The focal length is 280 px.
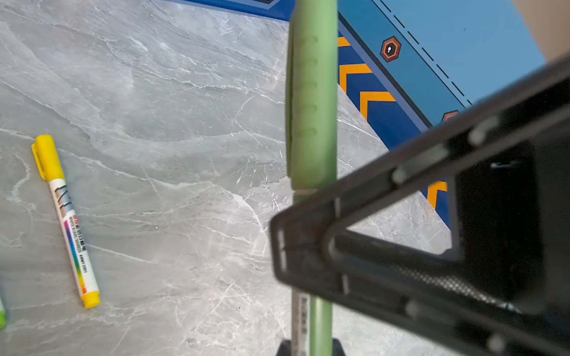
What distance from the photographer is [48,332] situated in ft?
0.63

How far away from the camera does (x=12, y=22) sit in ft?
1.04

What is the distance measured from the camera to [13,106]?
26.7 cm

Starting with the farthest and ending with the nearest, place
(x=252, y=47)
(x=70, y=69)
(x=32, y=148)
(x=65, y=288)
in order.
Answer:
(x=252, y=47) > (x=70, y=69) > (x=32, y=148) > (x=65, y=288)

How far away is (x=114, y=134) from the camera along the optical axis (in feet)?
0.97

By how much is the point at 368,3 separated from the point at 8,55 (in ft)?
1.93

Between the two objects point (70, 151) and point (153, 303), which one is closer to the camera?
point (153, 303)

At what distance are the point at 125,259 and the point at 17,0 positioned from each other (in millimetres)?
295

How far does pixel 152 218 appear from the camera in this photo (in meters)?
0.27

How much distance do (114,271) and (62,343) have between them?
0.05 metres

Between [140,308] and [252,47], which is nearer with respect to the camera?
[140,308]

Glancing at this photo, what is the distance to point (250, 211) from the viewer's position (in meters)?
0.32

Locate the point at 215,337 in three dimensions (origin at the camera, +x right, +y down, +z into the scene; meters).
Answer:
(-0.056, 0.124, 0.232)

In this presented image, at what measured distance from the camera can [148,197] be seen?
27.5 cm

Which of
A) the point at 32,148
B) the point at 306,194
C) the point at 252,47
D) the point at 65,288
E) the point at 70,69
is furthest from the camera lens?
the point at 252,47

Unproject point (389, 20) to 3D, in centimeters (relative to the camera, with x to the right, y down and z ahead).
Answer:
(21.9, -30.4, 58.2)

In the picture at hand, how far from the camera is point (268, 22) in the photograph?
60.6 cm

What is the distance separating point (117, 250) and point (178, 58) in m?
0.27

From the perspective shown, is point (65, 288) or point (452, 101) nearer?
point (65, 288)

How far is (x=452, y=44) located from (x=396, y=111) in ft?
0.50

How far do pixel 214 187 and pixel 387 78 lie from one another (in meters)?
0.47

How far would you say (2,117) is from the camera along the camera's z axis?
0.26 m

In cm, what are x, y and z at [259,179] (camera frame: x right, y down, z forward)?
(-3.0, 0.3, 35.2)
